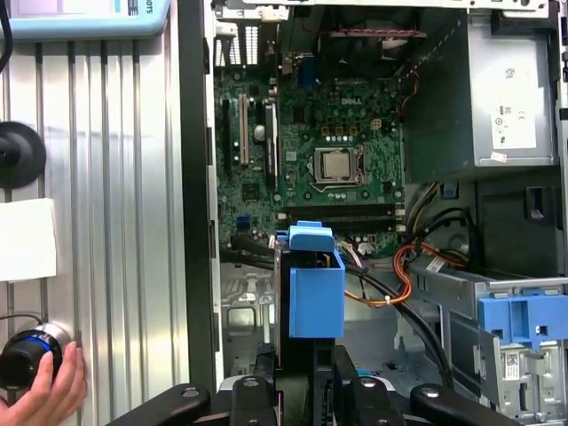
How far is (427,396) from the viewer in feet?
0.336

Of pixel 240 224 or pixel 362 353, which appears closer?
pixel 240 224

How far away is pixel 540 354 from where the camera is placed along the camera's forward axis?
313 millimetres

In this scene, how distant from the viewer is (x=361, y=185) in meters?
0.450

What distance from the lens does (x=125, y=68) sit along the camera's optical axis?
0.446 m

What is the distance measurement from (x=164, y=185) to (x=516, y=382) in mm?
430

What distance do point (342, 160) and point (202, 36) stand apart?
22.5cm

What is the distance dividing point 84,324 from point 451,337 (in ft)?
1.399

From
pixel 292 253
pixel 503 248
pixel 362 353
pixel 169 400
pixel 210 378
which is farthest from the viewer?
pixel 362 353

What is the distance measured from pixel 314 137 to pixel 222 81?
0.443ft

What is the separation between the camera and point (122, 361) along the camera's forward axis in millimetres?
437

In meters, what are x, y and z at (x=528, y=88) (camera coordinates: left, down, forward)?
(-0.226, -0.120, 0.322)

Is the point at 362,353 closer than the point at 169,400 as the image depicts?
No

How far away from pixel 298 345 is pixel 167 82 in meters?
0.418

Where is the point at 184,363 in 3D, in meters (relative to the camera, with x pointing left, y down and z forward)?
(0.127, 0.185, 0.442)

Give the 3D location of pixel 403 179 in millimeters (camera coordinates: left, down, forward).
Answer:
(-158, -50, 464)

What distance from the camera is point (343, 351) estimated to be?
5.43 inches

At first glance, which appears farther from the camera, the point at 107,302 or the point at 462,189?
the point at 462,189

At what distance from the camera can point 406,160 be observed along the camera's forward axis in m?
0.462

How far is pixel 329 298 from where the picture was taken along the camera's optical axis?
0.124 m

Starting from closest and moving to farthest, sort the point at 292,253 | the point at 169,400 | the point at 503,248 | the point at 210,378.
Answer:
the point at 169,400 → the point at 292,253 → the point at 210,378 → the point at 503,248

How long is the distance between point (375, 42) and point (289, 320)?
0.293 m

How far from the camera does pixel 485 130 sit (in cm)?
31.8
